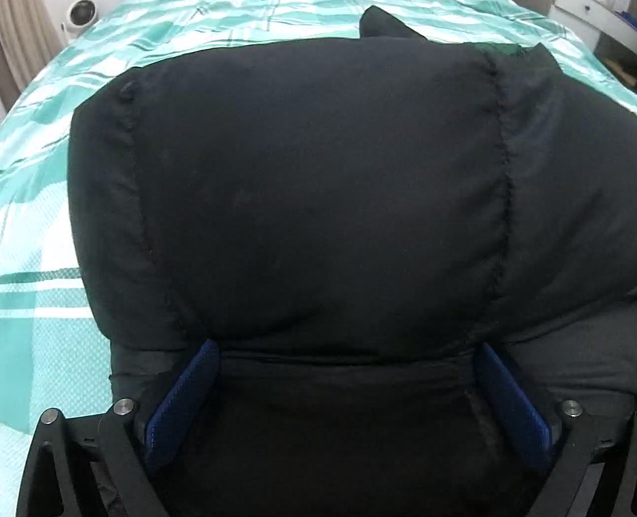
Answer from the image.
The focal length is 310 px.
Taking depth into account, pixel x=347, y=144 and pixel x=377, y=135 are 0.9 cm apart.
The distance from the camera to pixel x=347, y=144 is 8.5 cm.
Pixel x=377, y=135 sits 8.4 cm from the camera.
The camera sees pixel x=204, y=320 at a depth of 10.4 cm.
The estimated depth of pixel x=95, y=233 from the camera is 9.4 cm.
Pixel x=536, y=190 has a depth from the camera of 8.0 cm.
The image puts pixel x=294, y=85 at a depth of 8.4 cm.
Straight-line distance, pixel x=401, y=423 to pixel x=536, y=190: 9.2 cm.
